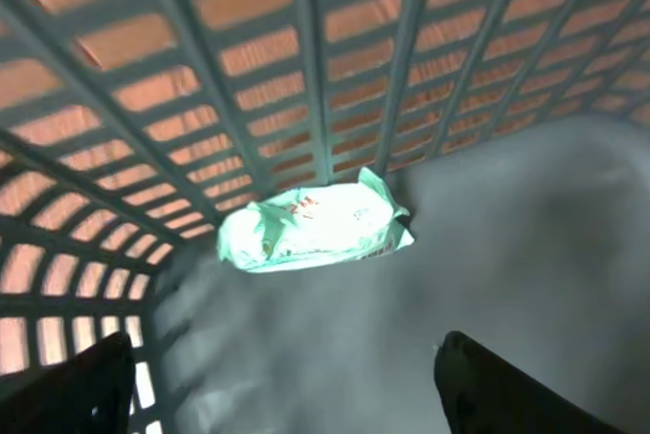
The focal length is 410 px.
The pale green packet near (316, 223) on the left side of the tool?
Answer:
no
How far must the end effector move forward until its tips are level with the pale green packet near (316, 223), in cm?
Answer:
14.1 cm
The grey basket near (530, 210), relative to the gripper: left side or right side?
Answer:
right
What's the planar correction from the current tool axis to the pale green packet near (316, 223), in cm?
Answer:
right by 1.9 cm and down by 4.0 cm
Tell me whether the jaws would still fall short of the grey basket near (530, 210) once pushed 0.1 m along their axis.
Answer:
yes
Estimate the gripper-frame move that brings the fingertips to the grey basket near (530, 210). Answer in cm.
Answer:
right by 16.2 cm, down by 4.4 cm and forward by 16.7 cm
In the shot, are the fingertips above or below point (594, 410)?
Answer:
above
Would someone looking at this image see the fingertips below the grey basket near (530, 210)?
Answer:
yes
